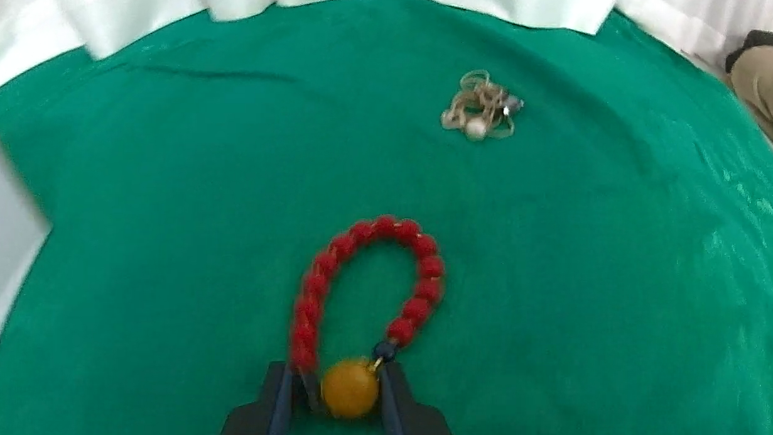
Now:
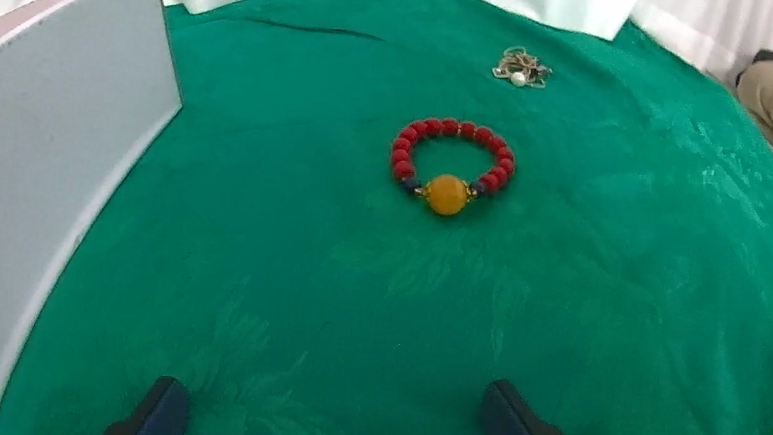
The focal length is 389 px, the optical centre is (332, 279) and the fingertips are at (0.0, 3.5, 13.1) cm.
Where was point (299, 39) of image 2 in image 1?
[203, 94]
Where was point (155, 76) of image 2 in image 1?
out of view
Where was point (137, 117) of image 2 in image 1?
out of view
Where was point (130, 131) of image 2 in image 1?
out of view
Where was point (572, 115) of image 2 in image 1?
[545, 183]
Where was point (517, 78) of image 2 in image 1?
[474, 128]
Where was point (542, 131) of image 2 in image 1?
[499, 227]
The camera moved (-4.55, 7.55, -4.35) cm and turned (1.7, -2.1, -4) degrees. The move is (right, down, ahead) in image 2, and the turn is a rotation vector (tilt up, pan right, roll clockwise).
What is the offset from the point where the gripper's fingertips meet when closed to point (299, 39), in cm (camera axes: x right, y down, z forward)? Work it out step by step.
Match in image 1: (203, 94)
Lens distortion: too large to triangulate
Depth ≈ 26.4 cm
Right of the camera ≈ -2.5 cm
Down from the camera ≈ -18.8 cm
From the fingertips = (right, down, depth) − fingertips = (-2.5, -18.8, 26.4) − (0.0, 3.5, 13.1) = (-2.5, -22.3, 13.3) cm
Would closing now pinch that exact spot? no
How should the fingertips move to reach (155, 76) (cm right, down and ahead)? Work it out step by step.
Match in image 1: out of view, so can't triangulate
Depth ≈ 17.4 cm
Right of the camera ≈ -9.6 cm
Down from the camera ≈ -11.0 cm
From the fingertips = (right, down, depth) − fingertips = (-9.6, -11.0, 17.4) − (0.0, 3.5, 13.1) = (-9.6, -14.5, 4.3) cm
Would closing now pinch that exact spot? no
